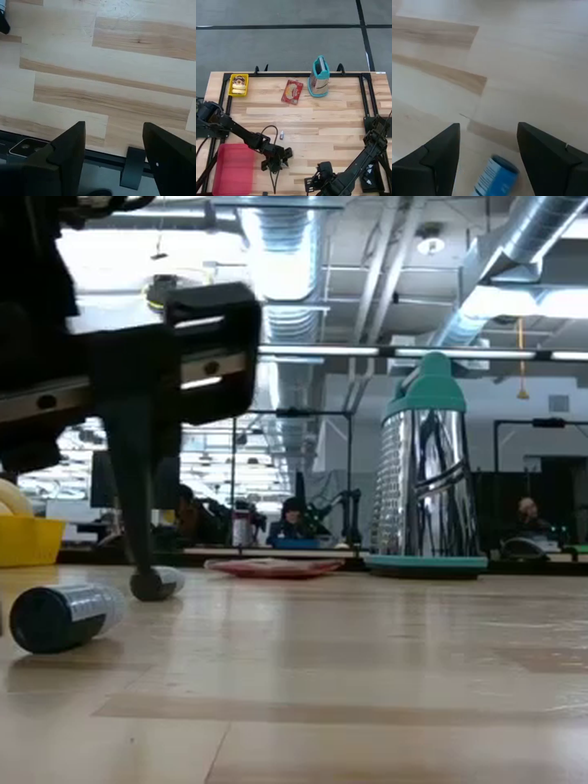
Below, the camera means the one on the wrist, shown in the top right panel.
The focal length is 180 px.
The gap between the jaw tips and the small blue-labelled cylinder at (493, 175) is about 26 millimetres.
